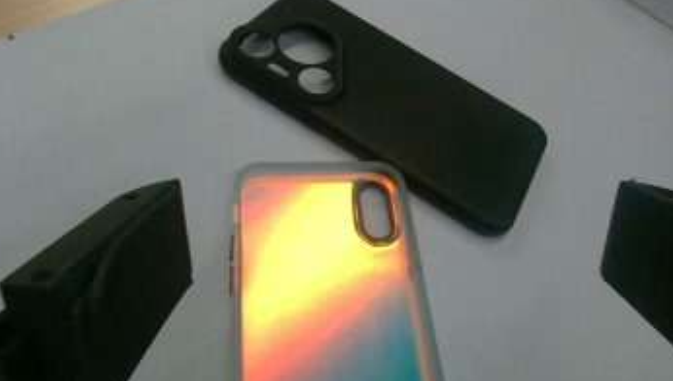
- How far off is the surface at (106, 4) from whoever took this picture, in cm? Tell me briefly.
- From the lens, the surface at (106, 4) is about 22.3 centimetres away.
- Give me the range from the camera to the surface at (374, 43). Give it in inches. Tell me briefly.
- Looking through the camera, the surface at (374, 43) is about 9.0 inches away.
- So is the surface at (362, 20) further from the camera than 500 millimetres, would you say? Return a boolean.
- False
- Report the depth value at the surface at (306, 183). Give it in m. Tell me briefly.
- Seen from the camera, the surface at (306, 183) lies at a depth of 0.190 metres.
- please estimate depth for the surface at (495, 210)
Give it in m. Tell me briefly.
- In this image, the depth of the surface at (495, 210) is roughly 0.191 metres.
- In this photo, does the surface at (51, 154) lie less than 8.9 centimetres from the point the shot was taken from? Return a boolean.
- False
